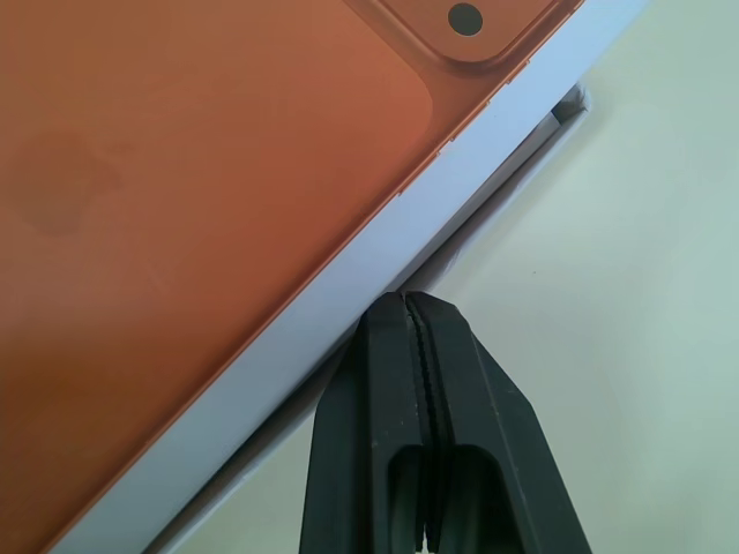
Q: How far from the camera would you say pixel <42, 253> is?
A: About 79 mm.
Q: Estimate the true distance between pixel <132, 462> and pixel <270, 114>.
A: About 65 mm.
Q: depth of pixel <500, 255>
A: About 146 mm.
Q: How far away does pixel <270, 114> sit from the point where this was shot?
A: About 88 mm.
